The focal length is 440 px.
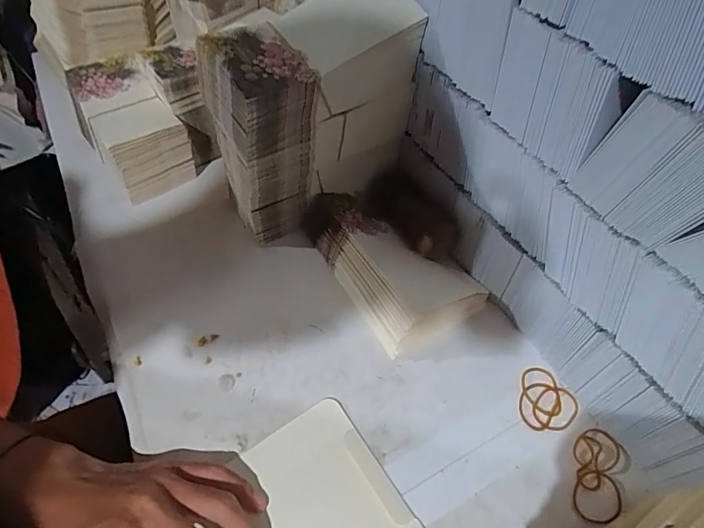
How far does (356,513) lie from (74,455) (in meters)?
0.208

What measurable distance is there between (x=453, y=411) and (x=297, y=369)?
0.436 ft

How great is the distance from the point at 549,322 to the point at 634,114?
0.607ft

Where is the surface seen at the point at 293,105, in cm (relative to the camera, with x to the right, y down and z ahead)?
(-4.4, -11.8, 32.8)

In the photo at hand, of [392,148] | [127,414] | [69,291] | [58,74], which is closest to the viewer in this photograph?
[127,414]

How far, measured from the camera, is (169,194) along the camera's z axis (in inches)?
19.12

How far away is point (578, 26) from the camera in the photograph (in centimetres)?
25.4

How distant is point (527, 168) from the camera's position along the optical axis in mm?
326

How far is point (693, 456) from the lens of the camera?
29.6 centimetres

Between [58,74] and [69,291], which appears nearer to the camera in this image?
[58,74]

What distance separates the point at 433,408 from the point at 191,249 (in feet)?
0.939

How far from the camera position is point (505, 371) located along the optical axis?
382 mm

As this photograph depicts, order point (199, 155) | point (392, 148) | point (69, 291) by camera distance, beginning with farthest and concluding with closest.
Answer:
point (69, 291) → point (199, 155) → point (392, 148)

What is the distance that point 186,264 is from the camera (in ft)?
1.448

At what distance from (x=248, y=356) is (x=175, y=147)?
0.752 ft

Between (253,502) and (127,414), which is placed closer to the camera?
(253,502)

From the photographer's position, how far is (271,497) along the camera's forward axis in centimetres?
31.7

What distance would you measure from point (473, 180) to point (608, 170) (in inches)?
4.98

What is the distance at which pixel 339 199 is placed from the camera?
45.3cm

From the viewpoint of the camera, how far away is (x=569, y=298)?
33.7 centimetres

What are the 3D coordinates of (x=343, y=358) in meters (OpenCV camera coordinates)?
(-0.008, 0.082, 0.381)

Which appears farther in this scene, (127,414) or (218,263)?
(218,263)

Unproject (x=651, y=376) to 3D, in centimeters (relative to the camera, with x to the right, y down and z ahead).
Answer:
(19.8, 7.5, 29.8)
